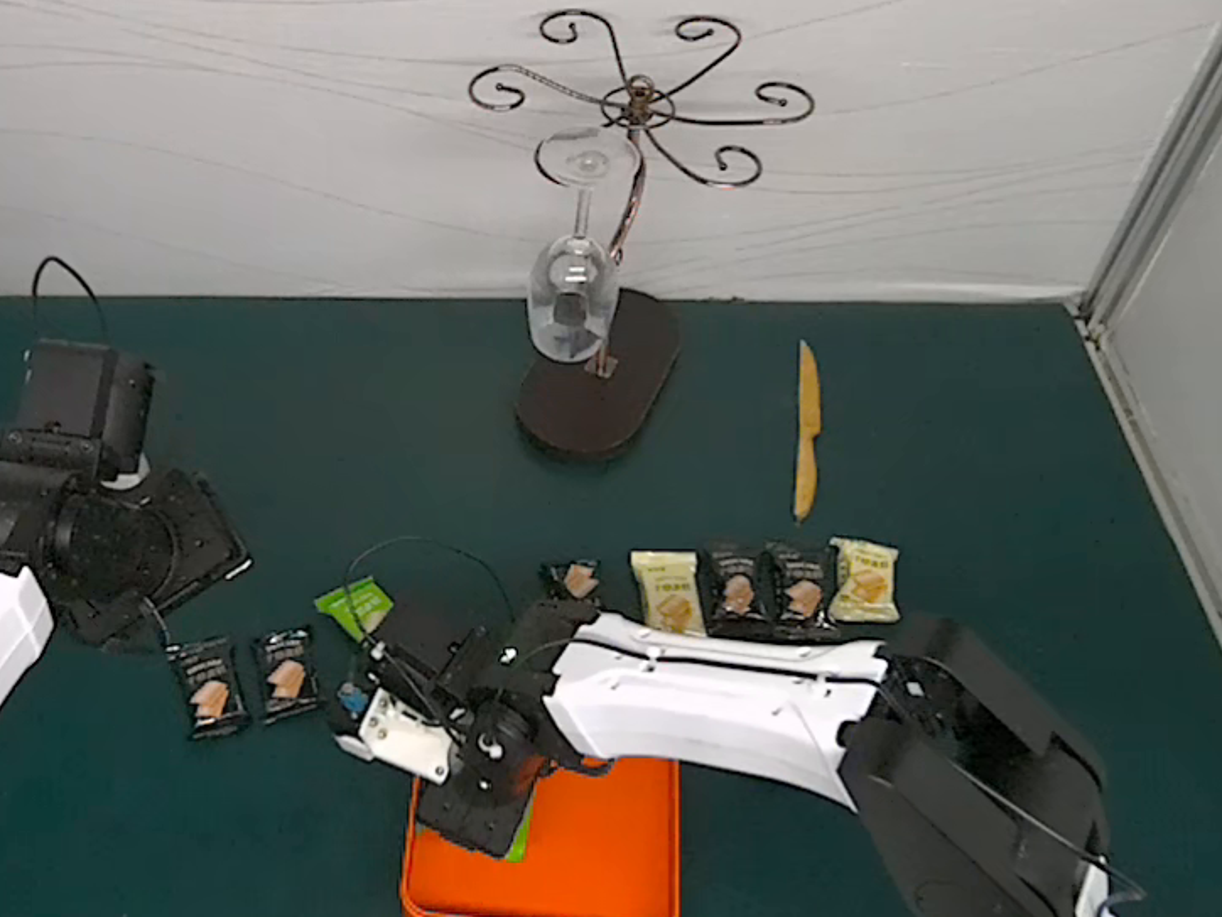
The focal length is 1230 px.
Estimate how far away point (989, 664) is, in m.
0.540
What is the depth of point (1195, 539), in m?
1.122
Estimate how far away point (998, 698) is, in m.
0.542
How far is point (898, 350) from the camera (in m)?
1.207
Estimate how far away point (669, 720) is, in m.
0.595
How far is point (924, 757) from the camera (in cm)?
50.8
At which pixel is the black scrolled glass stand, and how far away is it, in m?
(593, 409), 1.155 m
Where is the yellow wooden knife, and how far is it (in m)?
(809, 399), 1.165 m
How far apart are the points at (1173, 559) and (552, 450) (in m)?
0.540
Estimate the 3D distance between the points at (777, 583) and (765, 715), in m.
0.486
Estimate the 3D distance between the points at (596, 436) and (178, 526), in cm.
49.9
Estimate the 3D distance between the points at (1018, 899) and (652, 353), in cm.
72.1
